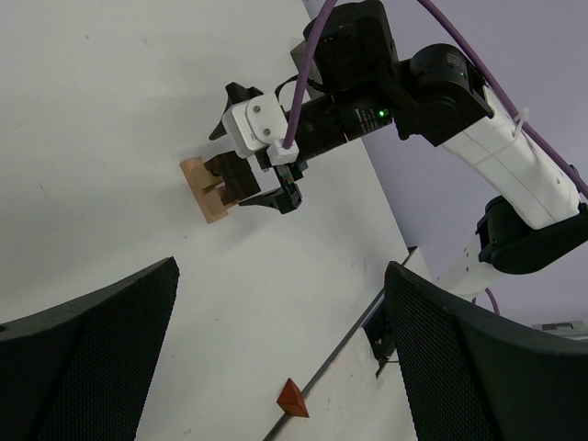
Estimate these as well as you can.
Operator: Please tell me the depth of the green light at (x=381, y=114) as seen from the camera. Give it in cm. Roughly is fine.
Robot: Its depth is about 35 centimeters.
Operator: Could you work out the distance between the green light at (x=381, y=114) and the spot at (x=507, y=343) in cm? Roughly is fine.
Robot: Roughly 31 centimeters in a straight line.
Operator: In the actual world, the spot at (x=209, y=123) is how far from the spot at (x=568, y=324) in cm? Roughly is fine.
Robot: That's roughly 93 centimeters.
Operator: For the spot at (x=498, y=162) and the spot at (x=407, y=287), which is farther from the camera?
Robot: Looks like the spot at (x=498, y=162).
Operator: What's the z-distance of the spot at (x=568, y=324) from the camera in cm? Roughly is fine.
Robot: Depth: 85 centimeters.
Operator: In this photo, does the spot at (x=209, y=123) lie less than 30 centimeters from the point the shot was taken from? Return a boolean.
Robot: false
Operator: What is the Euclidean distance between the spot at (x=498, y=162) and the spot at (x=51, y=222) in cm? Roughly is fine.
Robot: Around 45 centimeters, point to point.
Operator: Is the spot at (x=507, y=343) or the spot at (x=51, y=222) the nearer one?
Robot: That would be the spot at (x=507, y=343).
